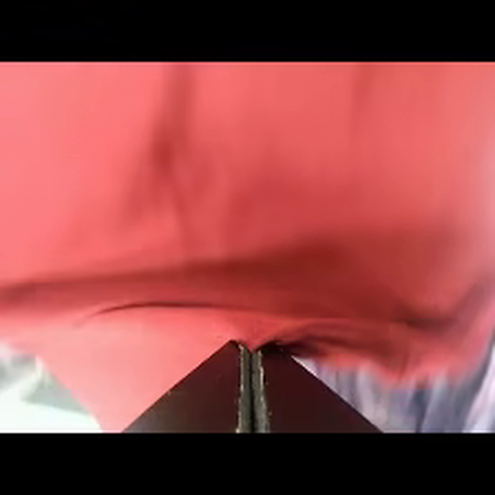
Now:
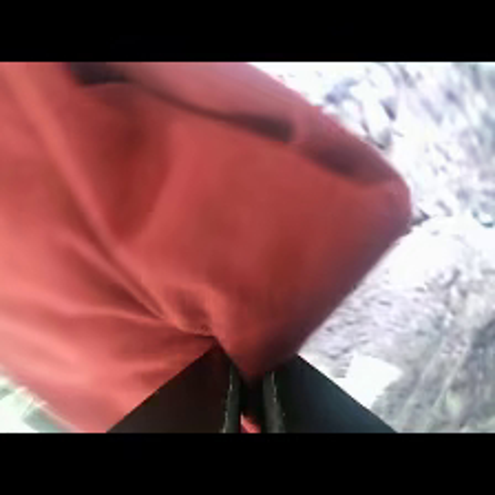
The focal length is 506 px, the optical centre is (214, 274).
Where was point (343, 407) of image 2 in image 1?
on the gripper
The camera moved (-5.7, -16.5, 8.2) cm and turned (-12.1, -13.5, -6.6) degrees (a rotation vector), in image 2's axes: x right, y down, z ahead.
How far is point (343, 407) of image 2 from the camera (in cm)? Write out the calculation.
In image 1: it moves with the camera, so can't triangulate
Depth by eye ~ 11.1 cm
